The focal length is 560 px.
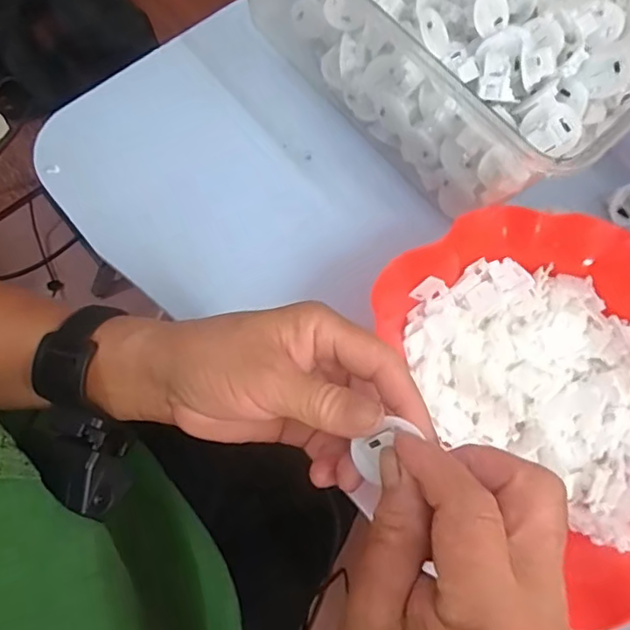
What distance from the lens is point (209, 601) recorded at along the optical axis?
41.0cm

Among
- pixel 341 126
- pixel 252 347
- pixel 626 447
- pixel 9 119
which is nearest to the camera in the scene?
pixel 252 347

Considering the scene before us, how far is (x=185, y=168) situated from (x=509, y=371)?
28.3 centimetres

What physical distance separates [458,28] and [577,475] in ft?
0.990

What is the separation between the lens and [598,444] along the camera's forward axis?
0.372 metres

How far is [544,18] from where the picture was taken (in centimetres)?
36.9

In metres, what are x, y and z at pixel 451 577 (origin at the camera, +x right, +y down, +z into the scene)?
(0.042, 0.081, 0.192)

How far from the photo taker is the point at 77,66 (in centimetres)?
57.1

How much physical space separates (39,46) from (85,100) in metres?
0.236

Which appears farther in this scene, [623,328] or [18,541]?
[623,328]

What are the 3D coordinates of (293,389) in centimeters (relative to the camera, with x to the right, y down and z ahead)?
(-1.1, 3.1, 24.5)

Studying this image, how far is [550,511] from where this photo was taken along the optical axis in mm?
209

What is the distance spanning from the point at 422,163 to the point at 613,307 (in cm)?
15.8

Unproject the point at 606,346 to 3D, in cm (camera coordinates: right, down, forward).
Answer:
(18.2, 1.7, 37.9)

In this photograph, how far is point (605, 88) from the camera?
352 millimetres

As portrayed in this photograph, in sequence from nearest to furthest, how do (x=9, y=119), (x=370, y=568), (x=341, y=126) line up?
(x=370, y=568) → (x=341, y=126) → (x=9, y=119)

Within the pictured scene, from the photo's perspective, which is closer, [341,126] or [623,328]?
[623,328]

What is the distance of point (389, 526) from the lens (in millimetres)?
222

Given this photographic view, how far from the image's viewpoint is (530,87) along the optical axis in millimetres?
356

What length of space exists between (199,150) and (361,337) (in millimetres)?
255

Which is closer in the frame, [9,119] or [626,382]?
[626,382]

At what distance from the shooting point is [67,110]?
1.362 feet

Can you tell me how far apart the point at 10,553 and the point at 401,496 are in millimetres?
168
